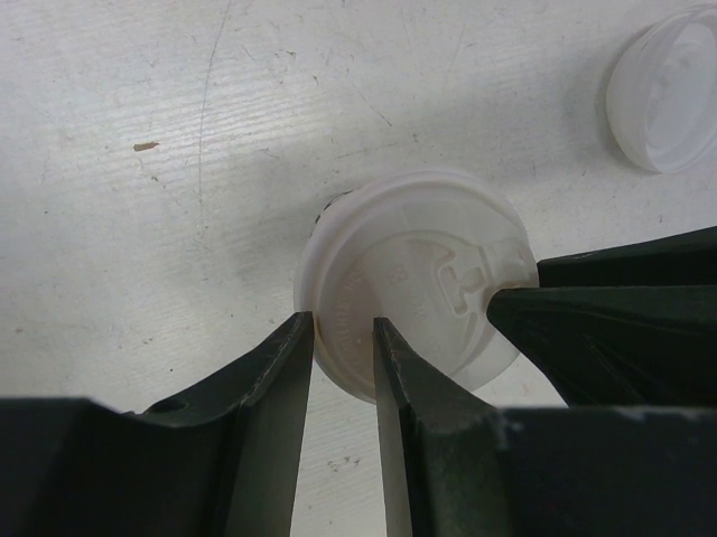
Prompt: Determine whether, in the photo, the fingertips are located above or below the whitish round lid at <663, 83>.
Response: In the photo, the fingertips are below the whitish round lid at <663, 83>.

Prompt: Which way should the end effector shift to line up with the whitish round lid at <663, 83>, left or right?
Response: I'm going with right.

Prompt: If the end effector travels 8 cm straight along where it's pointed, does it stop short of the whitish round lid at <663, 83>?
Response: yes

